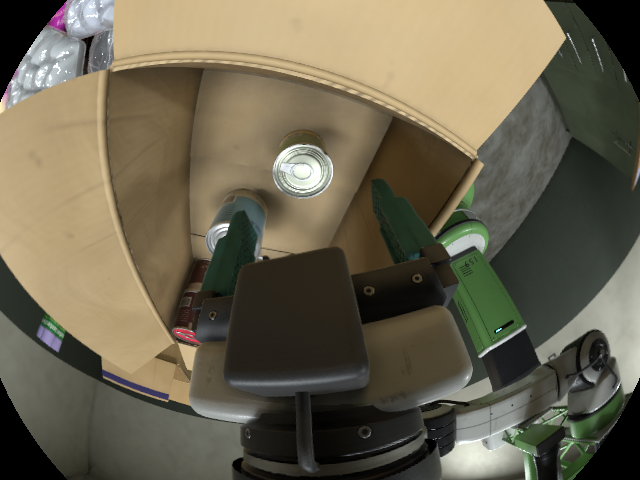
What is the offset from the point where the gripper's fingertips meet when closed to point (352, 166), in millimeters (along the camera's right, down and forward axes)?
(52, -78, 118)

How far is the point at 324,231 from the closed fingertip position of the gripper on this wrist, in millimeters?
196

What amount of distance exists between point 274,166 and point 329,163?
5.5 cm

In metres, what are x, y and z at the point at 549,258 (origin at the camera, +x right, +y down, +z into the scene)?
(2.101, 0.169, 1.082)

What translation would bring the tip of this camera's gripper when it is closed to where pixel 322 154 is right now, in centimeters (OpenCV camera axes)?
(1.0, -6.1, 3.9)

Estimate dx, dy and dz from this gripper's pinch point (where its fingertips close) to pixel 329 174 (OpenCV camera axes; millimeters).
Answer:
(17, -45, 54)

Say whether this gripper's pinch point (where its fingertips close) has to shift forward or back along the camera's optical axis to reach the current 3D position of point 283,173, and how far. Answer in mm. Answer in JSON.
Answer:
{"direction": "forward", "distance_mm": 48}

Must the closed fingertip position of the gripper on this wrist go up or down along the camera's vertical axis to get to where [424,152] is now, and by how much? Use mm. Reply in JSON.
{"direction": "up", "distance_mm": 59}

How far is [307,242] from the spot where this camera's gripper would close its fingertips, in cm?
21.1

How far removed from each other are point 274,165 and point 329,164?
55 millimetres

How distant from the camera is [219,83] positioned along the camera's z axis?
18.0 cm

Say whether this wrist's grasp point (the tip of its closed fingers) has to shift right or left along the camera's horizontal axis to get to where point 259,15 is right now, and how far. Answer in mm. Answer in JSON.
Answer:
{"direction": "left", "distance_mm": 19}

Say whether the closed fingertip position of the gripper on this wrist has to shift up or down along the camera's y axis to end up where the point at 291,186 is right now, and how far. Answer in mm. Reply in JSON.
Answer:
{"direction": "up", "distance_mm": 33}

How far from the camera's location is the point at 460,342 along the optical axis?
0.047 m

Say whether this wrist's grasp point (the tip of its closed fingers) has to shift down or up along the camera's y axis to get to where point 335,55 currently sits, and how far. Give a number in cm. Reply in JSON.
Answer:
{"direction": "up", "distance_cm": 6.3}

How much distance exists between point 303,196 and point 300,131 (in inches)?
3.24

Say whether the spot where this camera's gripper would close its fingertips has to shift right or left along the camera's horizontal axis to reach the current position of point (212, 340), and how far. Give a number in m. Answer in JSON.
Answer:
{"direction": "left", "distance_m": 0.033}

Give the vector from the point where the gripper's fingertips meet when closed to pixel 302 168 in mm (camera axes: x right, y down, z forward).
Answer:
(-10, -49, 47)

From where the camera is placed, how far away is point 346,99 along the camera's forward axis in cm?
21.2

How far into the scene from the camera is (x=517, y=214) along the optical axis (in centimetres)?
134.9
